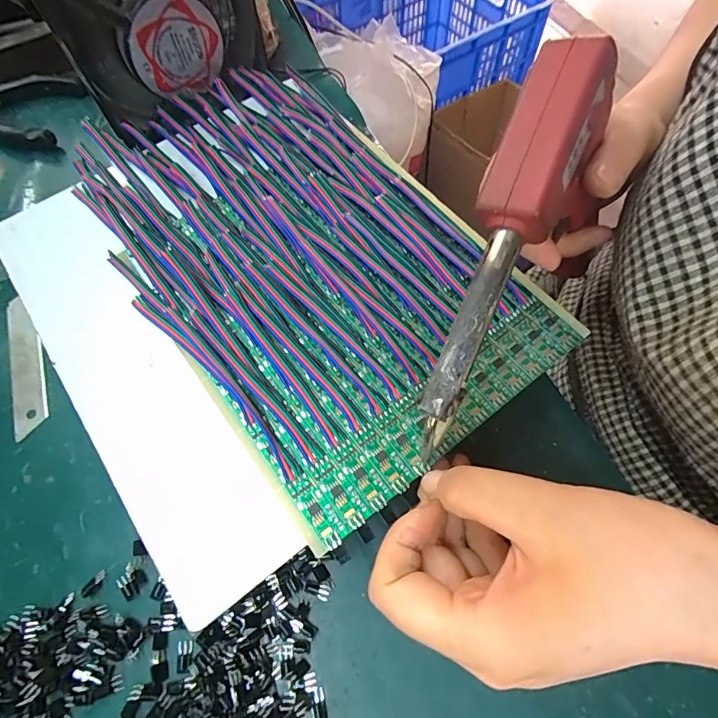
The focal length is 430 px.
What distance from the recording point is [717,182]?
17.4cm

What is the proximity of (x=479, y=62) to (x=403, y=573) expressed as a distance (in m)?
1.202

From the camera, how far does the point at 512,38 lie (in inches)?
40.82

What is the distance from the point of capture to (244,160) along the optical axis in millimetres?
253

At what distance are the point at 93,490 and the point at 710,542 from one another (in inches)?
10.24

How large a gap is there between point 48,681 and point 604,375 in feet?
1.092

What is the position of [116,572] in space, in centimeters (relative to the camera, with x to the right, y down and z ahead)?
(-11.5, 10.2, 20.3)

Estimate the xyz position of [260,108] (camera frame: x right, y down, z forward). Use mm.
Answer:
(-64, -163, 279)

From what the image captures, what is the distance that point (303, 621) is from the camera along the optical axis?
19.3cm

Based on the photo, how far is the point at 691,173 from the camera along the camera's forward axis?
0.592 ft

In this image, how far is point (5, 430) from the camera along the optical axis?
235 millimetres

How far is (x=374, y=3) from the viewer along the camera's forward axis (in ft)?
3.836

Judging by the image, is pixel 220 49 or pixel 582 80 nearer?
pixel 582 80

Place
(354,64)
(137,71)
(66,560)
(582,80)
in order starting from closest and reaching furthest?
(582,80)
(66,560)
(137,71)
(354,64)

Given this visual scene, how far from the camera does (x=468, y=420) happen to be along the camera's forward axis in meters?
0.196

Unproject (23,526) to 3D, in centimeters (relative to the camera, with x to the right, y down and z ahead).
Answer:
(-16.8, 8.4, 21.4)

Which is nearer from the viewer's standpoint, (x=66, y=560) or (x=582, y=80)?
(x=582, y=80)

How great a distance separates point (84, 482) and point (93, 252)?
0.125 metres

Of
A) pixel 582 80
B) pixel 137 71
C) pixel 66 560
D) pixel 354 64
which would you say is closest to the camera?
pixel 582 80

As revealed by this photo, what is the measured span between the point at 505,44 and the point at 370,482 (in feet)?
4.042

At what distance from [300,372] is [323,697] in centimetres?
14.0

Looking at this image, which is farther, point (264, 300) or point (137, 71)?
point (137, 71)

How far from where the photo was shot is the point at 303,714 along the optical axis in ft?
0.582
